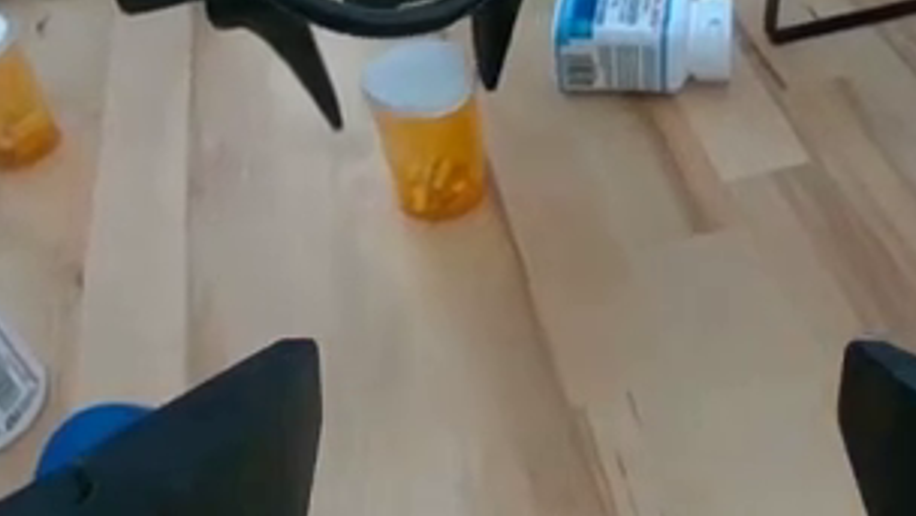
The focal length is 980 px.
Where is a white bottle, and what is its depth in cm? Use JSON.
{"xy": [643, 40], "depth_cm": 44.5}
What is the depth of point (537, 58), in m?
0.499
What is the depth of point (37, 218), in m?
0.451
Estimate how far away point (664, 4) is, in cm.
45.2
